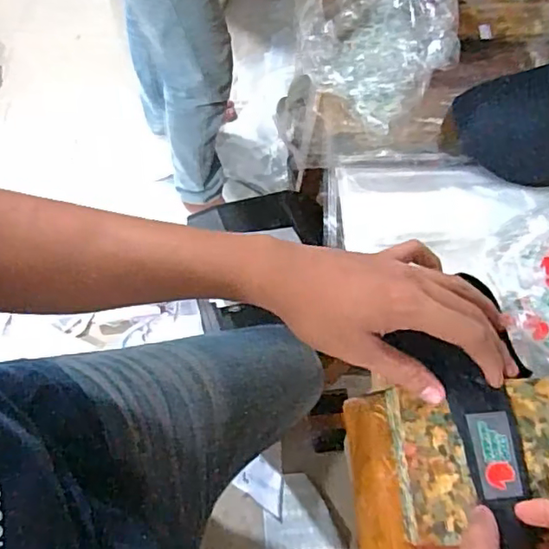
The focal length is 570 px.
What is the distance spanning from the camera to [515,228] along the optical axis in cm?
56.3

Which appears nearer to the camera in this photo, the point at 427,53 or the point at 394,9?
the point at 427,53

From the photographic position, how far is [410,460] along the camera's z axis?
417 millimetres

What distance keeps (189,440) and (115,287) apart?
219 millimetres

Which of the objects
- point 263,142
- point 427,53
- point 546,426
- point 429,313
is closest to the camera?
point 429,313

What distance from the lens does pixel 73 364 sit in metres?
0.56

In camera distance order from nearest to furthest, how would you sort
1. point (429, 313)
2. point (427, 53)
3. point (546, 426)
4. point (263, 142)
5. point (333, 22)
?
point (429, 313) < point (546, 426) < point (427, 53) < point (333, 22) < point (263, 142)

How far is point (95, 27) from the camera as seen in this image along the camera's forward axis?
5.649 ft

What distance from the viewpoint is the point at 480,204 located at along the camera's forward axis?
64.6 cm

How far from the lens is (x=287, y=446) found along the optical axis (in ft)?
4.14

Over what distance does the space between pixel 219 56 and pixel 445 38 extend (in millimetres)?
516

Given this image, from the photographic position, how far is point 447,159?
2.218 ft

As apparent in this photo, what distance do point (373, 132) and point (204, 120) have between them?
542 millimetres

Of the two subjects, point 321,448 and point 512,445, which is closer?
point 512,445

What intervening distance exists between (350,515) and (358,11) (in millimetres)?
962

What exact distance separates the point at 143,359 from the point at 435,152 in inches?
16.06

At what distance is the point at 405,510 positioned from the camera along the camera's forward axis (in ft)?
1.37

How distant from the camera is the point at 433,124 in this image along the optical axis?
679 mm

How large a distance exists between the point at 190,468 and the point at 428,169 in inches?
16.54

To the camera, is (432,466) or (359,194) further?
(359,194)

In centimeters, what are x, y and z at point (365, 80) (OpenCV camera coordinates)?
(10.5, -22.6, 66.1)

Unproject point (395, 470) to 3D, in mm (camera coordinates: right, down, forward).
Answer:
(88, 144, 440)

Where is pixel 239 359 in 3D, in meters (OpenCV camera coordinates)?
(-0.042, 0.097, 0.661)
